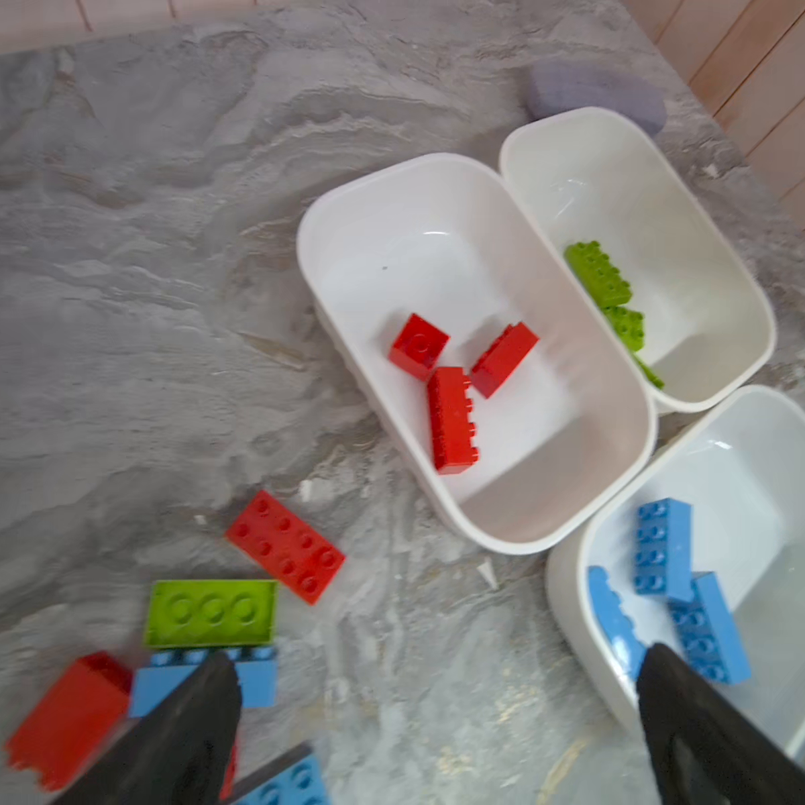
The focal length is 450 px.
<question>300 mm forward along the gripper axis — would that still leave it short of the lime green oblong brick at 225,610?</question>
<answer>no</answer>
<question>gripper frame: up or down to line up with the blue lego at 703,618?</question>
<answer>down</answer>
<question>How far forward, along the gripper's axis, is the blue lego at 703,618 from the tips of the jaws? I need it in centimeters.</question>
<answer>15.0 cm</answer>
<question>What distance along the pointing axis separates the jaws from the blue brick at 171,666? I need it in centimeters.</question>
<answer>8.9 cm</answer>
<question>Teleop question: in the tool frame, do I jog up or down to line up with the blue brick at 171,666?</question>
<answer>down</answer>
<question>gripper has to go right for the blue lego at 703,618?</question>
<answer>yes</answer>
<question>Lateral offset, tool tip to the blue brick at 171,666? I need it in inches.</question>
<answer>5.1 in to the left</answer>
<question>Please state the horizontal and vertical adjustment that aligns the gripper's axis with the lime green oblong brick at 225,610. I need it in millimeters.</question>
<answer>114 mm to the left and 113 mm down</answer>
